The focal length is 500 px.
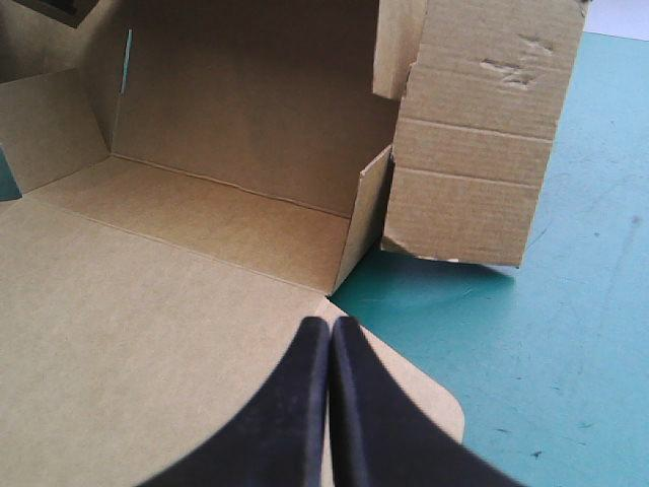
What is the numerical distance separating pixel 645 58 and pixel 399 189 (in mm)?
450

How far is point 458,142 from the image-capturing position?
29.8cm

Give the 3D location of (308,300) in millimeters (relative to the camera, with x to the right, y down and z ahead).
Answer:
(-10, 54, 332)

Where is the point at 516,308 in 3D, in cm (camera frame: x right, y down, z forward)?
(12.6, 5.8, 32.8)

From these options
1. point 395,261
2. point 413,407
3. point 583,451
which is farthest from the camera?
point 395,261

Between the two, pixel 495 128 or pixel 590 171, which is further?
pixel 590 171

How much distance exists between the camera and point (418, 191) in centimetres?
31.2

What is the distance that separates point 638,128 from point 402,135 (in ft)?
1.01

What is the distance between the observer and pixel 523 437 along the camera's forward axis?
26.8 cm

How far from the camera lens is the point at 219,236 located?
0.38 metres

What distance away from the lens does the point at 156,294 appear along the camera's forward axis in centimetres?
33.4

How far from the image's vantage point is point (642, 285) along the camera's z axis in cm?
33.8

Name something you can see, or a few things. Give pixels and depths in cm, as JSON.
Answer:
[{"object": "box", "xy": [234, 101], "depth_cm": 41.4}]

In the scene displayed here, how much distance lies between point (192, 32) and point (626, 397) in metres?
0.39

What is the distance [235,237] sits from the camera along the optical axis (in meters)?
0.38

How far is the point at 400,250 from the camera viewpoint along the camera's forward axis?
332 mm

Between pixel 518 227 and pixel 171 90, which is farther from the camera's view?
pixel 171 90

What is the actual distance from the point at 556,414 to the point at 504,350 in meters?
0.04
